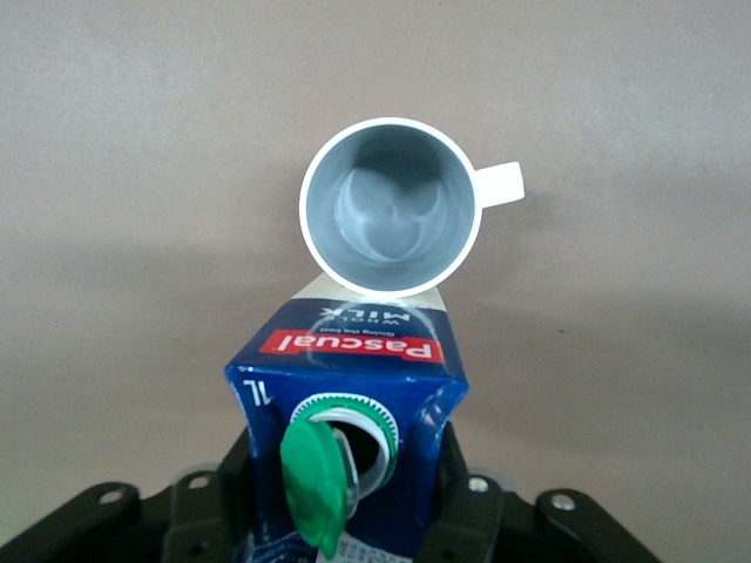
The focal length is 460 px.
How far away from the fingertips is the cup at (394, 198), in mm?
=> 178
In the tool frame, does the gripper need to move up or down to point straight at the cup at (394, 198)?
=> up
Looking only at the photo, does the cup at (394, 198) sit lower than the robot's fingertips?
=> no
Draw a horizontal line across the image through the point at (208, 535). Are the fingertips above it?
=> yes
